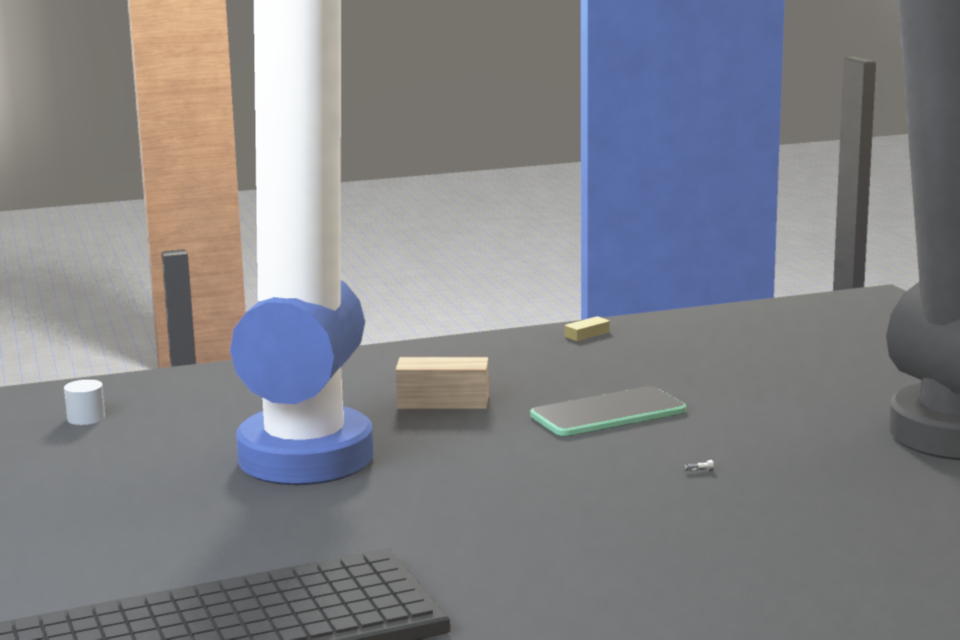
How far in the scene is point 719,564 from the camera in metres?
1.278

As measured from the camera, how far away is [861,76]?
12.985 feet

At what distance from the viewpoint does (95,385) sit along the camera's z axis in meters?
1.611

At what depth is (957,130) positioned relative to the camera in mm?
1387

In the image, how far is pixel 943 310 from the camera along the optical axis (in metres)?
1.457

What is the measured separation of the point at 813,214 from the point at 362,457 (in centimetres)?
428.0

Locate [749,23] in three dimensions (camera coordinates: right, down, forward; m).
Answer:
(0.489, -0.538, 2.948)

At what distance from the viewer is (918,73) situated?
1384 mm

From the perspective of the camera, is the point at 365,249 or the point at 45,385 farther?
the point at 365,249

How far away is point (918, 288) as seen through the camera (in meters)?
1.516

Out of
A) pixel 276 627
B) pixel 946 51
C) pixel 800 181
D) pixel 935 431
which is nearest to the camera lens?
pixel 276 627

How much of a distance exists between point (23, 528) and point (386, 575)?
13.50 inches

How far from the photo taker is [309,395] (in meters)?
1.425

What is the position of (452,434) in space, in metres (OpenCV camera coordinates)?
(-0.026, 0.110, 1.559)

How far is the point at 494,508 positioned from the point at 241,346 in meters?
0.263

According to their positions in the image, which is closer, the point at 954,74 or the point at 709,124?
the point at 954,74

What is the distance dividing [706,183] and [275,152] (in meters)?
1.738
